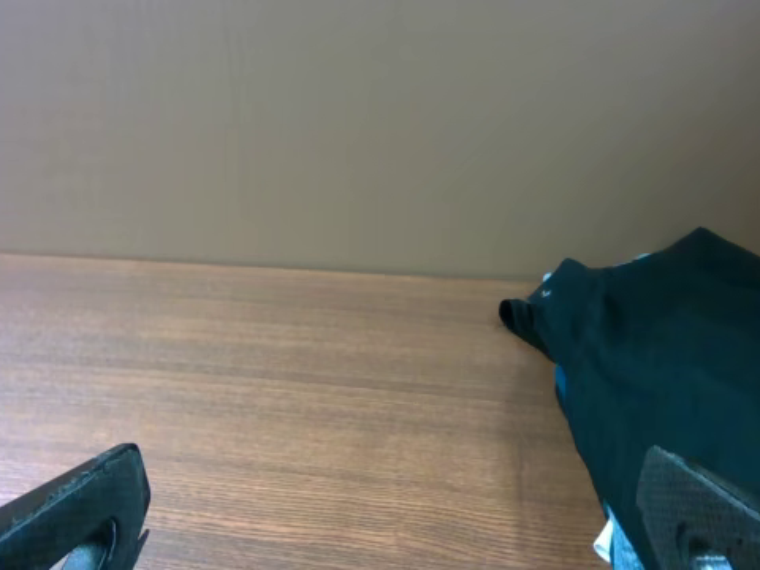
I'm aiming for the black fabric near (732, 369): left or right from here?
Right.
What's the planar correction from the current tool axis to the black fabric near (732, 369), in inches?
Right: 9.4 inches and down: 5.6 inches.
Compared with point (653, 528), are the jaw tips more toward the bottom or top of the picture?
Top.
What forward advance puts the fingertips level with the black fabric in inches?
9.6 inches.
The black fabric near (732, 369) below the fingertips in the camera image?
No.
